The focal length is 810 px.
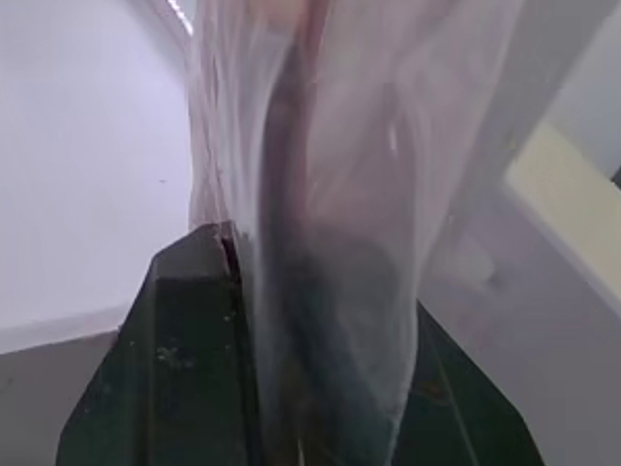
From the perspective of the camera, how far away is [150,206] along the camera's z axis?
174 mm

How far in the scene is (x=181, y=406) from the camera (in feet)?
0.21

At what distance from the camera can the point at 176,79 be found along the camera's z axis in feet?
0.71

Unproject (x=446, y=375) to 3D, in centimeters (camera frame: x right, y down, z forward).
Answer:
(1.1, 1.2, 7.3)

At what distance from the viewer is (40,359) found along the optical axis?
0.13 metres

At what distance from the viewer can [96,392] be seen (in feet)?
0.22

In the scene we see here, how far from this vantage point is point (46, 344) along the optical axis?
132mm

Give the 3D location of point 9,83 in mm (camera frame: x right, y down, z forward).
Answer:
(-73, -36, 188)

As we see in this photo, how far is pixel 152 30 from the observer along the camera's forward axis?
9.07 inches

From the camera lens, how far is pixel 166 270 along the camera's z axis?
0.254 feet

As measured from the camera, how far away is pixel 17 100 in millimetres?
184
